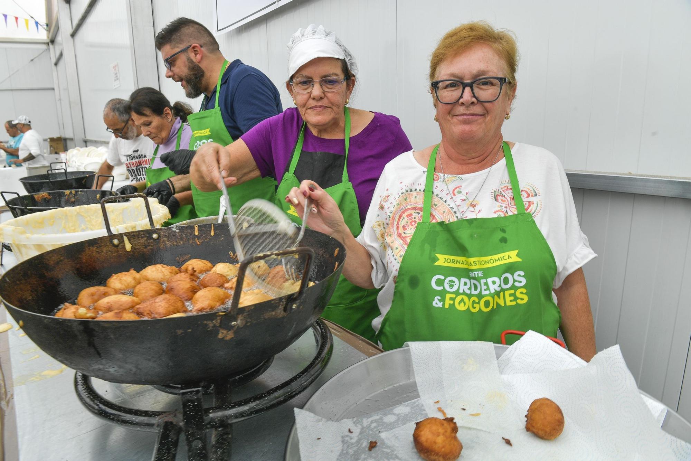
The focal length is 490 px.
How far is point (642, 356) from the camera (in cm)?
114.5
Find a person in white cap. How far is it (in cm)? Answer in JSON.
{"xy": [318, 151], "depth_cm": 125.5}
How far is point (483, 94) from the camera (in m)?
0.959
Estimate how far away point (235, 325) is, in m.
0.571
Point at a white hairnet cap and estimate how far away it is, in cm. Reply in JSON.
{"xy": [316, 48], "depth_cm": 115.5}
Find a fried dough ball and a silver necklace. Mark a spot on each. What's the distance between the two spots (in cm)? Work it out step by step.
Fried dough ball: at (160, 307), depth ≈ 75.2 cm
Silver necklace: at (480, 186), depth ≈ 100.7 cm
Difference in the image plane ≈ 59.8 cm
Depth difference = 100.7 - 75.2 = 25.5 cm
Straight-line distance = √(difference in the image plane² + depth difference²) = √(59.8² + 25.5²) = 65.0 cm
